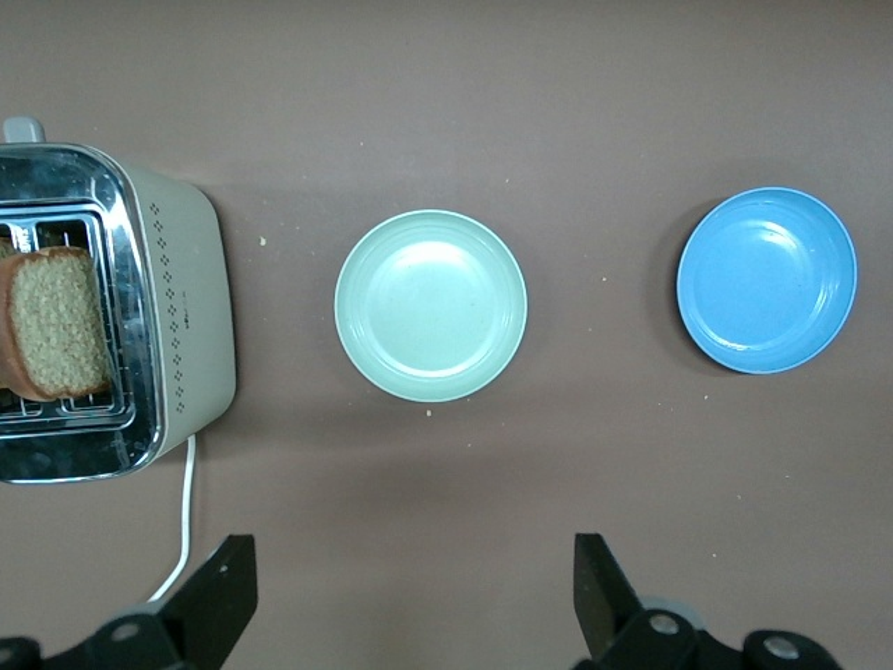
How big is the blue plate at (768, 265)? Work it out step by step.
Actual size: about 19.9 cm
Edge pixels: (766, 187), (766, 373)
Apparent size = 373 - 187 = 186 px
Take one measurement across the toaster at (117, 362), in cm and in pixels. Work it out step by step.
Actual size: about 23.4 cm
Edge pixels: (117, 161), (117, 475)
Apparent size = 475 - 161 = 314 px
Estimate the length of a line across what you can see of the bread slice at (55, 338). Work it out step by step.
Actual size: about 10.6 cm
Edge pixels: (55, 247), (55, 399)
Apparent size = 399 - 247 = 152 px
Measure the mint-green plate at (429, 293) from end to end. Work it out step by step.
Actual size: about 19.8 cm
Edge pixels: (335, 306), (526, 306)
Apparent size = 526 - 335 = 191 px
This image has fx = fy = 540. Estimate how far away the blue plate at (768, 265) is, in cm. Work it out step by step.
Depth = focal length * actual size / apparent size = 540 * 19.9 / 186 = 57.8 cm
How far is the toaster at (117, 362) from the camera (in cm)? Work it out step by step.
Depth = focal length * actual size / apparent size = 540 * 23.4 / 314 = 40.2 cm
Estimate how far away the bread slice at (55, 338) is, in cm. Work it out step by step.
Depth = focal length * actual size / apparent size = 540 * 10.6 / 152 = 37.7 cm
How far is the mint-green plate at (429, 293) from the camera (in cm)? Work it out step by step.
Depth = focal length * actual size / apparent size = 540 * 19.8 / 191 = 56.0 cm
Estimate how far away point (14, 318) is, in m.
0.344
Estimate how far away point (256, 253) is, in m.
0.567
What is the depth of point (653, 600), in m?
0.636
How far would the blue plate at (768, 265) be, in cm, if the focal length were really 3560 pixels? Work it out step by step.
Depth = focal length * actual size / apparent size = 3560 * 19.9 / 186 = 380.9 cm
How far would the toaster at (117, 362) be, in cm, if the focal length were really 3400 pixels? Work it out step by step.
Depth = focal length * actual size / apparent size = 3400 * 23.4 / 314 = 253.4 cm
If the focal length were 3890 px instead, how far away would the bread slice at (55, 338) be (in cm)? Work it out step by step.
Depth = focal length * actual size / apparent size = 3890 * 10.6 / 152 = 271.3 cm
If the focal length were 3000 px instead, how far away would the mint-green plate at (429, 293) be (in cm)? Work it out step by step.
Depth = focal length * actual size / apparent size = 3000 * 19.8 / 191 = 311.0 cm
